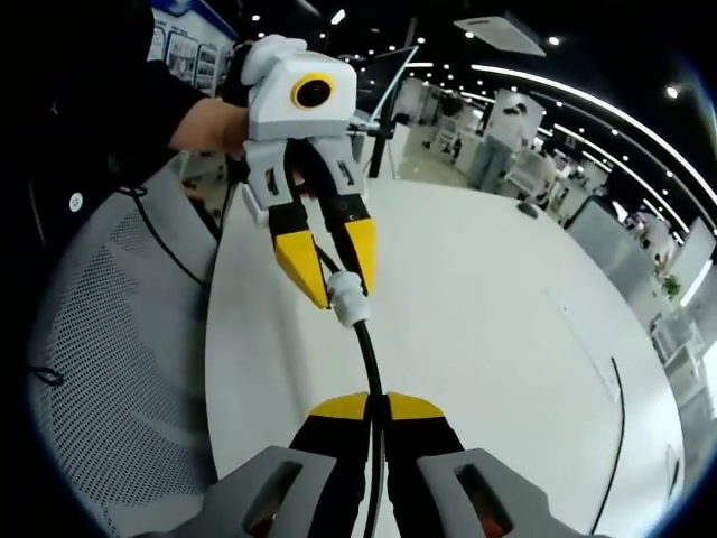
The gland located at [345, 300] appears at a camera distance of 13.0 cm.
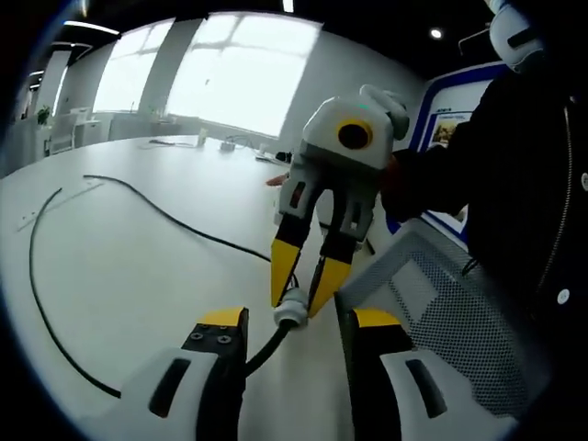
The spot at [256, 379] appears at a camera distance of 12.9 cm.
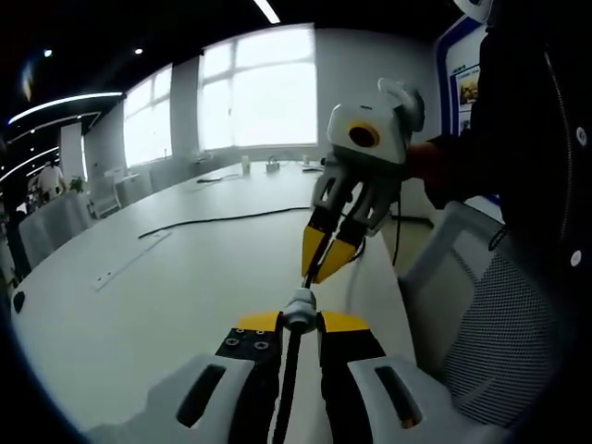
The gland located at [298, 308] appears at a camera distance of 11.3 cm.
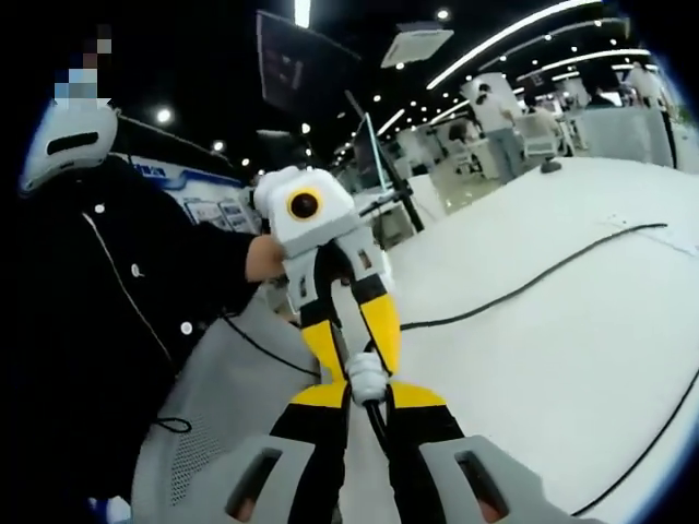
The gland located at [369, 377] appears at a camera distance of 11.0 cm.
